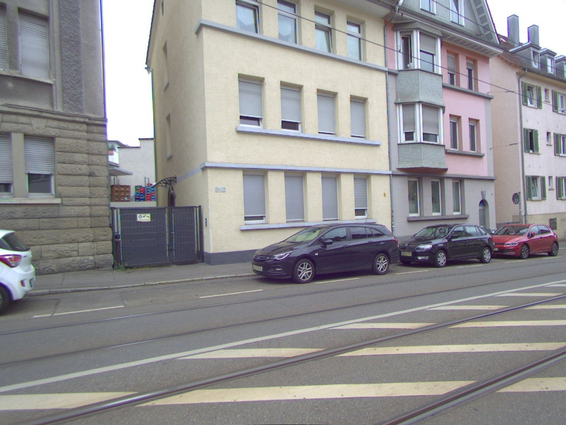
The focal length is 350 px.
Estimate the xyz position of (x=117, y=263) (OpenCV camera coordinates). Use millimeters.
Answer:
(-5215, 1538, 11137)

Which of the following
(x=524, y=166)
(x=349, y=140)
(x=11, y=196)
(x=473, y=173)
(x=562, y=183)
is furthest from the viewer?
(x=562, y=183)

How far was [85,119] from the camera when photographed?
10.4m

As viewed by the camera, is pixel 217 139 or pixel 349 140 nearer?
pixel 217 139

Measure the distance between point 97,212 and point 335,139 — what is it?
30.1 feet

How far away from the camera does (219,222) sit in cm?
1188

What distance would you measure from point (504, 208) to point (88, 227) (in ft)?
76.8

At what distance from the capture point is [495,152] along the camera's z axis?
22.7 meters

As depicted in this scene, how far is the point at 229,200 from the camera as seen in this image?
12.1 metres

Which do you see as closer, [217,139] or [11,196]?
[11,196]

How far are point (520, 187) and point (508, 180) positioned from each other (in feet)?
2.57

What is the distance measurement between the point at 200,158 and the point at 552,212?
80.3ft

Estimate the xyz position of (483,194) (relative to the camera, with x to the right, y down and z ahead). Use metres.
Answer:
(11.49, -0.96, 19.67)

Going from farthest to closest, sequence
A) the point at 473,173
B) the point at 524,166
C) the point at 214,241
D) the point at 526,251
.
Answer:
1. the point at 524,166
2. the point at 473,173
3. the point at 526,251
4. the point at 214,241

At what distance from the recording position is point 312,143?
1384cm

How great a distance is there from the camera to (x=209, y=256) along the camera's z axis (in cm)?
1163

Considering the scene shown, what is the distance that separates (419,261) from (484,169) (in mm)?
10426

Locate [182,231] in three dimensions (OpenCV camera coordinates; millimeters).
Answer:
(-3437, 621, 11989)

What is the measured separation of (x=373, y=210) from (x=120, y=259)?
10.2 metres

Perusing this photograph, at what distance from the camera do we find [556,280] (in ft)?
27.0

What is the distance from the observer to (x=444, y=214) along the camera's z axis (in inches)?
695

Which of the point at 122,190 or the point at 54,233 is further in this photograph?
the point at 122,190

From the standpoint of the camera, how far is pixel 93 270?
1015cm
